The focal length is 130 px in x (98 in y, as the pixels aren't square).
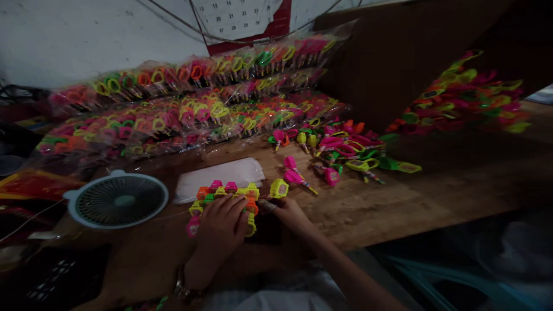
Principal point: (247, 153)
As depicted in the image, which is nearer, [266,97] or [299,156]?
[299,156]

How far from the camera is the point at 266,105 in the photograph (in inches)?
23.69

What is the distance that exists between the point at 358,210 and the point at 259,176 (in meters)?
0.267

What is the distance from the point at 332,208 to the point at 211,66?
0.709 meters

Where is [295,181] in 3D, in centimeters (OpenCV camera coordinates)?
(14.4, 11.1, 40.1)

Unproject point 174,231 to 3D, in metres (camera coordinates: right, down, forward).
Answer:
(-0.189, 0.270, 0.349)

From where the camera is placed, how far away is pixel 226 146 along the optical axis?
57.5cm

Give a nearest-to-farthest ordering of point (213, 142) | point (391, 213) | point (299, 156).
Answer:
point (391, 213) → point (299, 156) → point (213, 142)

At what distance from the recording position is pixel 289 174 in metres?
0.402

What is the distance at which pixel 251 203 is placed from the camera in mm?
275

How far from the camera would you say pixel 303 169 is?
438mm

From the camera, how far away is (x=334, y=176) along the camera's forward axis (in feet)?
1.205

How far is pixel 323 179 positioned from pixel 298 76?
0.559 metres

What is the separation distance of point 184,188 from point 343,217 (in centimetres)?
45.6

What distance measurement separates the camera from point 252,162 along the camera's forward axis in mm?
468

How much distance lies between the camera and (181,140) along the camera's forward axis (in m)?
0.518

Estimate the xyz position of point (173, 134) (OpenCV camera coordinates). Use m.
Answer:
(-0.278, -0.093, 0.509)

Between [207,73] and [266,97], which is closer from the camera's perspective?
[207,73]

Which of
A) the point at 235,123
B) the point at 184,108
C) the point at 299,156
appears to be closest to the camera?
the point at 184,108

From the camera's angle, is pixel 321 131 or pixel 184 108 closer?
pixel 184 108

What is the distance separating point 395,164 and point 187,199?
608mm

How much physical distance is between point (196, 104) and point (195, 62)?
0.204 meters

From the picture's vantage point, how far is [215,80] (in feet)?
1.739
